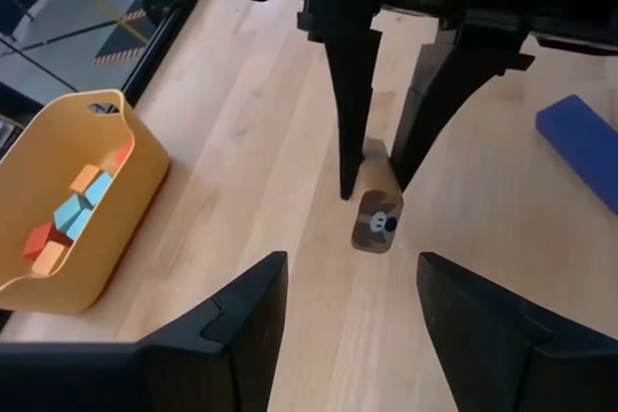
the red block at <44, 234> sideways distance from gripper	left by 27.4 centimeters
remaining TCP advance to the red block at <44, 234>	22.6 centimeters
